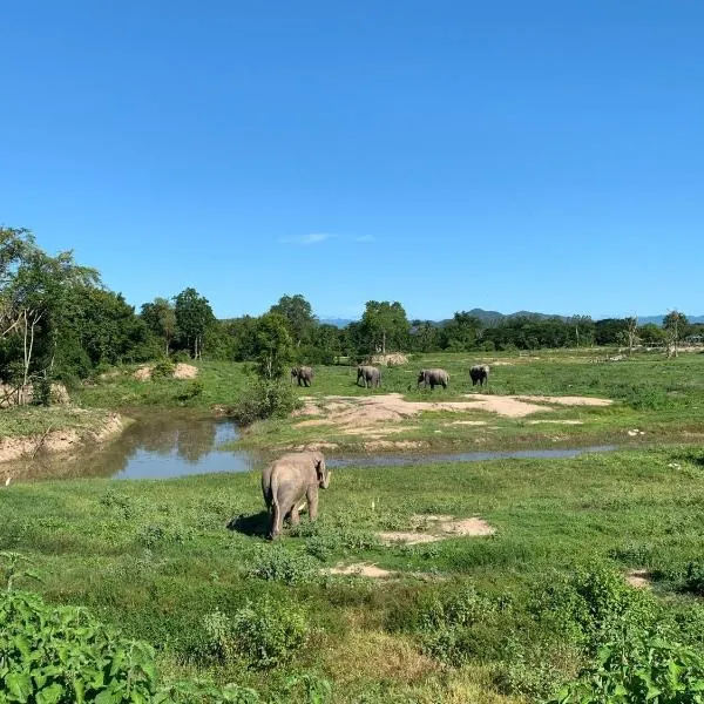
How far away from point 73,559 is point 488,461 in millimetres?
16050

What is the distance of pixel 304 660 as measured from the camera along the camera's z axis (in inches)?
353

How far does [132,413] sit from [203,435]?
33.8ft

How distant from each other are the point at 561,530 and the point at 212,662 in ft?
29.3

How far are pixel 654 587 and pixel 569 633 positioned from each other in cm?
288

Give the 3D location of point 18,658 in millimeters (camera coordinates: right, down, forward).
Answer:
(-2647, 2433, 5316)

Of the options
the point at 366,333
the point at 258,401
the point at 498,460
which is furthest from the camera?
the point at 366,333

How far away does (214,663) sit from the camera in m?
8.95

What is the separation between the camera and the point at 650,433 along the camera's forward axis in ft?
105

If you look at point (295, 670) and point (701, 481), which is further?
point (701, 481)

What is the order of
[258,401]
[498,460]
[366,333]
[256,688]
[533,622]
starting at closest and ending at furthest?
[256,688] < [533,622] < [498,460] < [258,401] < [366,333]

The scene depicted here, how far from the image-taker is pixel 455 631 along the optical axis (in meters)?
9.59

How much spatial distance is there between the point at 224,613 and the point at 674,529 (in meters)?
10.4

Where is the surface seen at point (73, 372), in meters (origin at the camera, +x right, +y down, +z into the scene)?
(-20.37, 1.50, 49.00)

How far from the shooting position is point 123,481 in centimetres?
2355

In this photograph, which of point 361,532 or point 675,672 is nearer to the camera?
point 675,672

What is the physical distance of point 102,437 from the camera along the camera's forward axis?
34.5 meters

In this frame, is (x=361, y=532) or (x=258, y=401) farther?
(x=258, y=401)

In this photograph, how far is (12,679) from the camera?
474 centimetres

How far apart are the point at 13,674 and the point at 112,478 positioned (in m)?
23.8

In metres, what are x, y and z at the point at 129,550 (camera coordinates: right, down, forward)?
(-4.70, 4.20, 14.17)

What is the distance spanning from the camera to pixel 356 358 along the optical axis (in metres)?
75.0

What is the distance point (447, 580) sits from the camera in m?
11.6
